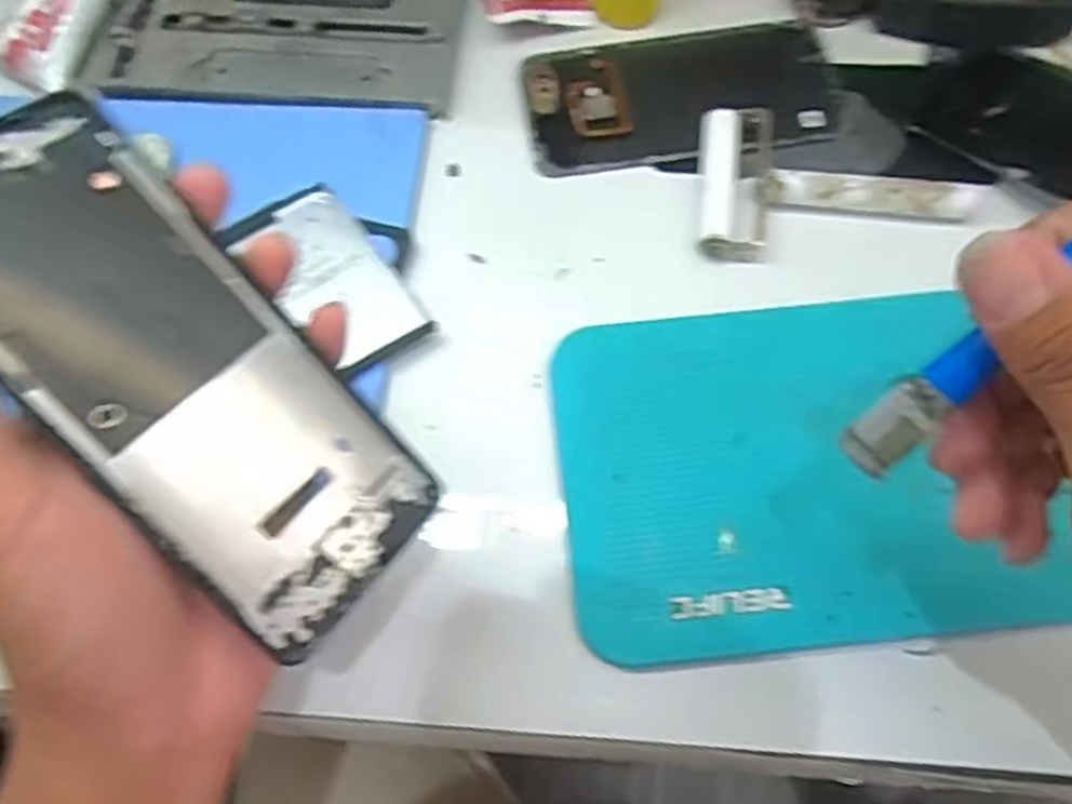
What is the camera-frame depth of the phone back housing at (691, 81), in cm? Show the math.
Opposite edges: (528, 119), (835, 77)
True size across the view ≈ 15.1 cm
Size in pixels = √((835 − 528)² + (119 − 77)²) = 310 px
Focal length ≈ 860 px
Depth = focal length × true size ÷ size in pixels = 860 × 15.1 ÷ 310 = 41.9 cm
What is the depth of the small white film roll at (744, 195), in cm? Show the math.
Opposite edges: (738, 110), (738, 261)
True size across the view ≈ 6.9 cm
Size in pixels = 261 − 110 = 151 px
Depth = focal length × true size ÷ size in pixels = 860 × 6.9 ÷ 151 = 39.3 cm
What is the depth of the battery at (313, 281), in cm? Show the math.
Opposite edges: (265, 205), (398, 352)
True size across the view ≈ 8.5 cm
Size in pixels = √((398 − 265)² + (352 − 205)²) = 198 px
Depth = focal length × true size ÷ size in pixels = 860 × 8.5 ÷ 198 = 36.9 cm
